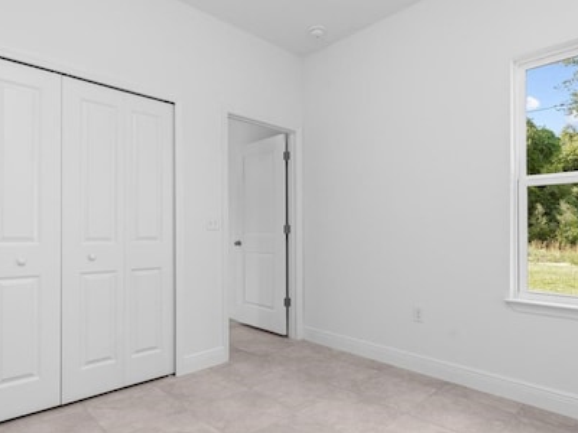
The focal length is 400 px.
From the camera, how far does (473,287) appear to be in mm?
2851

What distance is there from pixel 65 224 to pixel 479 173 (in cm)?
281

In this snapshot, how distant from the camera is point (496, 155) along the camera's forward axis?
109 inches

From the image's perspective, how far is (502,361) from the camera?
2.68m

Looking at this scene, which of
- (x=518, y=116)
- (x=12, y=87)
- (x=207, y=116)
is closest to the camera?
(x=12, y=87)

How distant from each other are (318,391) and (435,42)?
108 inches

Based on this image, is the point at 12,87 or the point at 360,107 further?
the point at 360,107

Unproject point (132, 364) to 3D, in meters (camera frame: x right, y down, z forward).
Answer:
(-1.13, 1.07, 2.77)

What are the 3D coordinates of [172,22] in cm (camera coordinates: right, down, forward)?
(-91, -150, 315)

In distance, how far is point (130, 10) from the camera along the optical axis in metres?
2.91

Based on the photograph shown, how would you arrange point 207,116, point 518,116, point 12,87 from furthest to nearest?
point 207,116 > point 518,116 > point 12,87

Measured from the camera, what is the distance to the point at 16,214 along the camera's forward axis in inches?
91.4

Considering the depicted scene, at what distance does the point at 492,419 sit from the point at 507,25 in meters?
2.54

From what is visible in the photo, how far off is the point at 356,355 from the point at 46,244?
103 inches

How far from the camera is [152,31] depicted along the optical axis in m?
3.02

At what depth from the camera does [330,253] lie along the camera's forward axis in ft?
12.6

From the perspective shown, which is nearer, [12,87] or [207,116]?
[12,87]

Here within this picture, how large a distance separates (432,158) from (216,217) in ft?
5.88

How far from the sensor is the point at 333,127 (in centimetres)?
387

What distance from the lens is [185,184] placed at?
3136 mm

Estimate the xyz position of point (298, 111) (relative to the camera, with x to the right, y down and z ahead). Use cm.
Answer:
(9, -106, 414)

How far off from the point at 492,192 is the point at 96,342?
2.89m

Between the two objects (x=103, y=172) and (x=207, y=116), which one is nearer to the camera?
(x=103, y=172)
